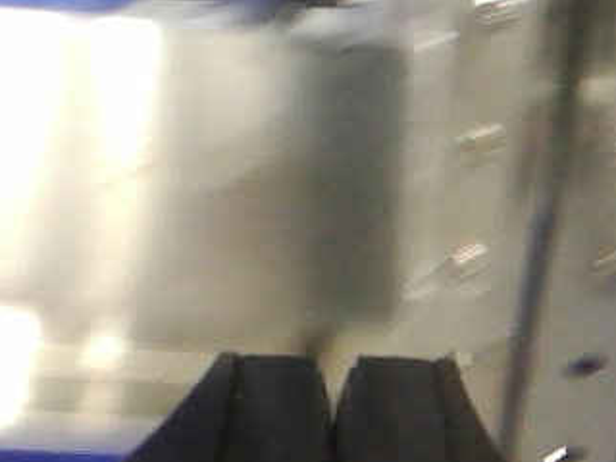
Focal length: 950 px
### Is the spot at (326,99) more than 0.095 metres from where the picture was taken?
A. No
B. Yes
B

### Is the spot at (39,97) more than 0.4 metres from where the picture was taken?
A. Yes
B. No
B

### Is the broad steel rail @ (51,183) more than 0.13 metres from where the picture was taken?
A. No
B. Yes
B

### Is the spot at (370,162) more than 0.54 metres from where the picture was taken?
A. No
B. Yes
A

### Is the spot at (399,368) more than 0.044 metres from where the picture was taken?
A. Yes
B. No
A

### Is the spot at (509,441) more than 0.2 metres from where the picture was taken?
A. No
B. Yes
B

